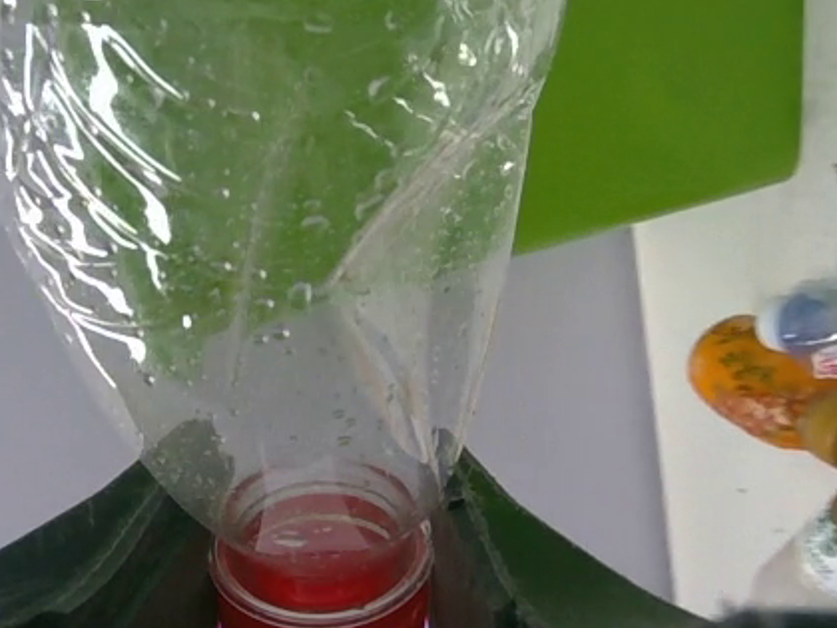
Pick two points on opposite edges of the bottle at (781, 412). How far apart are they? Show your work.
Physical size ≈ 4.6 cm
Edge pixels: (766, 441), (807, 368)
Size in pixels = √((807 - 766)² + (441 - 368)²) = 84 px
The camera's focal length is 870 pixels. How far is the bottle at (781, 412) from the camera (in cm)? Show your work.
Distance = focal length × physical size / size in pixels = 870 × 4.6 / 84 = 47.6 cm
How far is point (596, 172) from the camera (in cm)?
47.0
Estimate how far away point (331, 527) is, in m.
0.105
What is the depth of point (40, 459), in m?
0.683
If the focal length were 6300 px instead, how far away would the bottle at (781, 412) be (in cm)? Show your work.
Distance = focal length × physical size / size in pixels = 6300 × 4.6 / 84 = 345.0 cm
